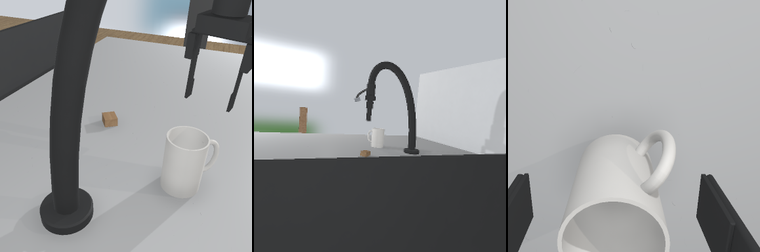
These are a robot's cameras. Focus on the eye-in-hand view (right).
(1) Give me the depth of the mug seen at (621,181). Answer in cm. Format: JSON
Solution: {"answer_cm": 19.7}
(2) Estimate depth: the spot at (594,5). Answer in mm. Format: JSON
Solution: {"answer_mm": 244}
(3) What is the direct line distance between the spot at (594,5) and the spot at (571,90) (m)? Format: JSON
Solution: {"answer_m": 0.080}
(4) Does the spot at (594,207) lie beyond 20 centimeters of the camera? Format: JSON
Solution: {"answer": true}
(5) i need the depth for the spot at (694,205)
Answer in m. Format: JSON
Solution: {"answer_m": 0.317}
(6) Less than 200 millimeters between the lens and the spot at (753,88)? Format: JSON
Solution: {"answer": false}
